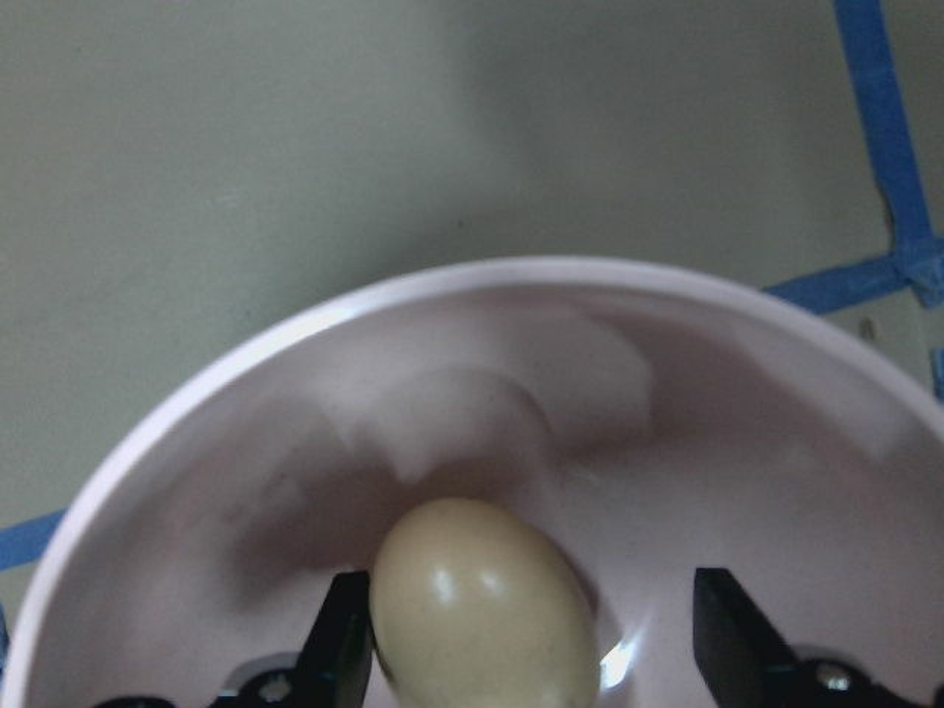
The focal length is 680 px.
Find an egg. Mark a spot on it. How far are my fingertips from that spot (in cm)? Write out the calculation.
Where the fingertips would meet: at (528, 601), depth ≈ 16.0 cm
Egg: at (480, 612), depth ≈ 12.8 cm
Forward = object depth - fingertip depth = 12.8 - 16.0 = -3.2 cm
Right of the fingertips ≈ -1.2 cm
Down from the fingertips ≈ -1.0 cm
Straight-line distance = √(forward² + right² + down²) = √((-3.2)² + (-1.2)² + (-1.0)²) = 3.6 cm
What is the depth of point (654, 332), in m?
0.147
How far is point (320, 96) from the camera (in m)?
0.149
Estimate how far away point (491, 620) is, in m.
0.128
